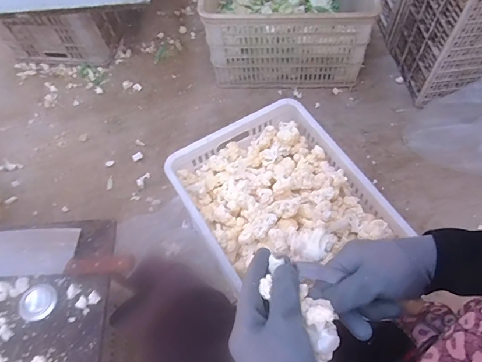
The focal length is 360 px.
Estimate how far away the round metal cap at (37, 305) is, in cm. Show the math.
Opposite edges: (18, 302), (57, 302)
True size ≈ 6.8 cm
Apparent size = 57 - 18 = 39 px
Distance = focal length × true size / apparent size = 360 × 6.8 / 39 = 62.8 cm
